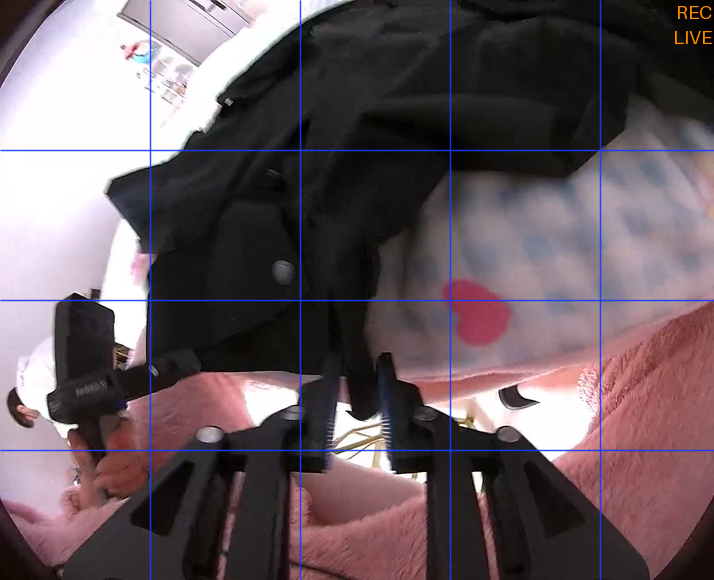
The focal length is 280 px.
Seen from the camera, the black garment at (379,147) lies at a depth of 96 mm.
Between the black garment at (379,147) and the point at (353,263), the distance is 47 mm.
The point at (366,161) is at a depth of 98 mm.
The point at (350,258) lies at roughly 105 mm from the camera.
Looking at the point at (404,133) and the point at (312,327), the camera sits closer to the point at (404,133).
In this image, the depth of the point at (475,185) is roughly 105 mm.
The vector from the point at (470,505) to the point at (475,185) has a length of 115 mm.
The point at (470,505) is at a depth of 42 mm.
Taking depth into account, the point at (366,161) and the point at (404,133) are 19 mm apart.
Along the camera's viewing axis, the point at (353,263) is 106 mm out.
